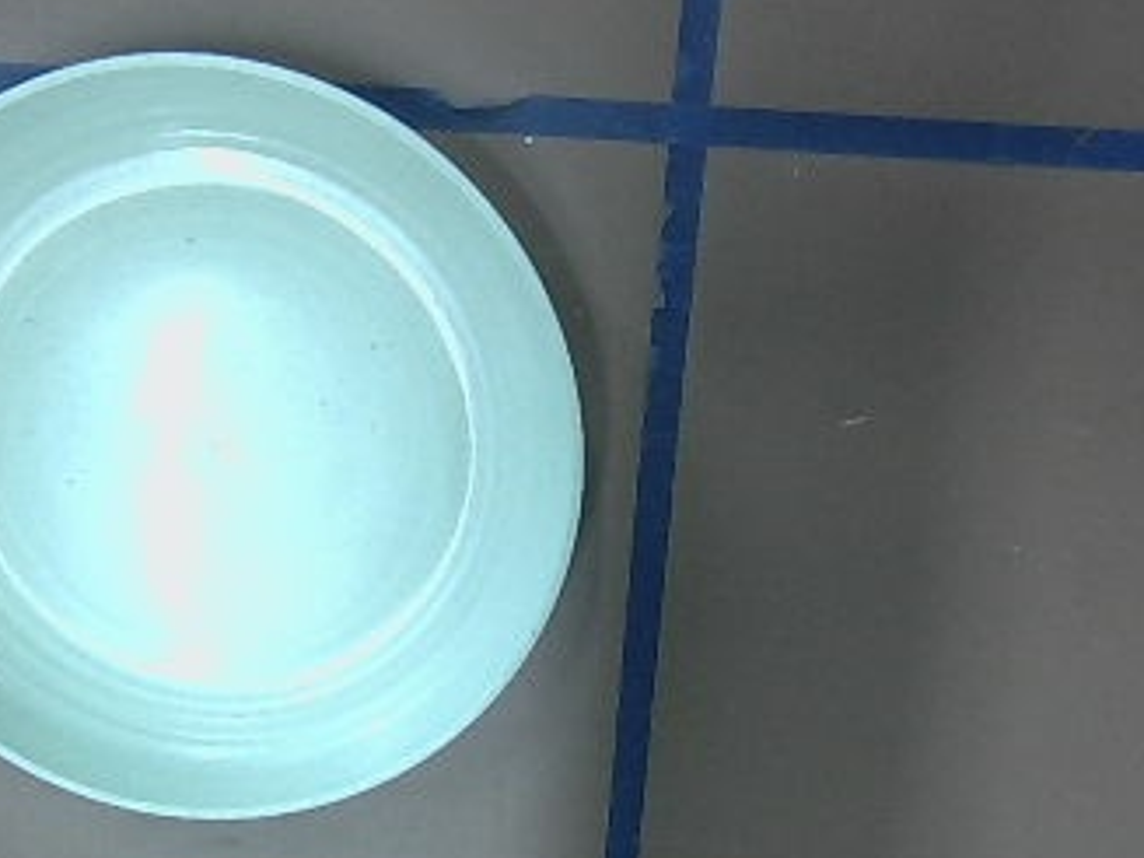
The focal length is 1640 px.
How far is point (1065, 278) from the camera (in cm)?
42.3
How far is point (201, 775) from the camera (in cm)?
44.3
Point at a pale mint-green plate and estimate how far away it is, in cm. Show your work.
Position in the image: (197, 429)
Edges: (122, 808), (270, 67)
Span in the image = √((270 - 122)² + (808 - 67)²) = 756 px
Real span ≈ 19.3 cm
Distance = focal length × real span / span in the image = 1640 × 19.3 / 756 = 41.9 cm
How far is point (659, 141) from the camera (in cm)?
41.3
